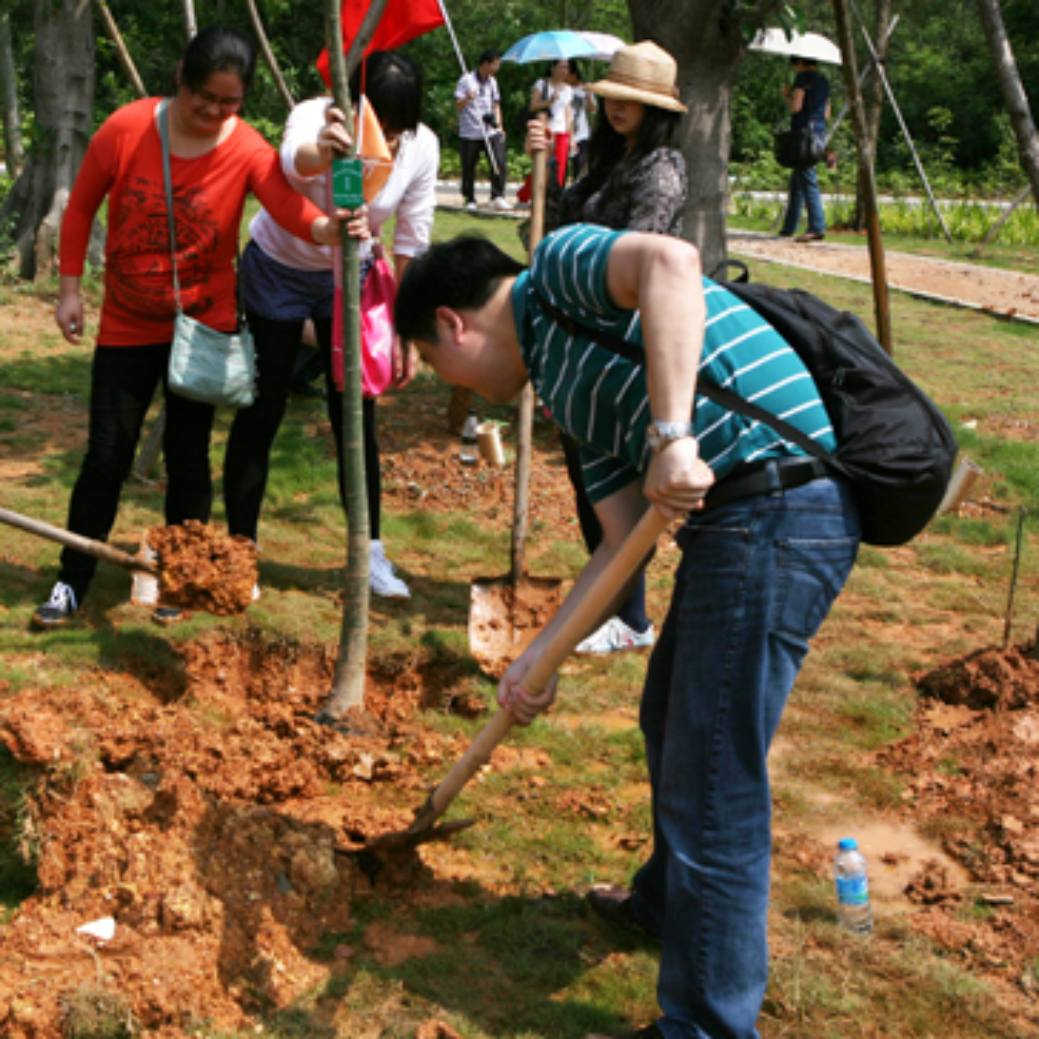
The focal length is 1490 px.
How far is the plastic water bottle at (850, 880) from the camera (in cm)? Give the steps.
Opposite edges: (847, 837), (856, 932)
Real size ≈ 21.8 cm
Size in pixels = sqrt((856 - 847)^2 + (932 - 837)^2) = 95 px
Distance from the camera = focal length * real size / size in pixels = 1490 * 21.8 / 95 = 341.9 cm
